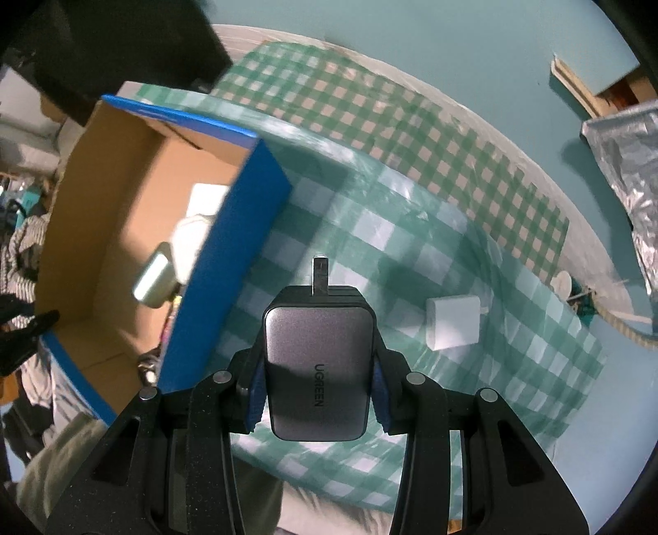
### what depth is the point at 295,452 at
0.239 meters or so.

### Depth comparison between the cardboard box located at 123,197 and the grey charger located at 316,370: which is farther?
I'd go with the cardboard box.

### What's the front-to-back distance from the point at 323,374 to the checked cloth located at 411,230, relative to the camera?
The gap is 0.148 meters.

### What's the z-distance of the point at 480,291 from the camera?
Close to 0.221 meters.

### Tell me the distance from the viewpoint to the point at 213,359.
Maybe 0.245 meters.

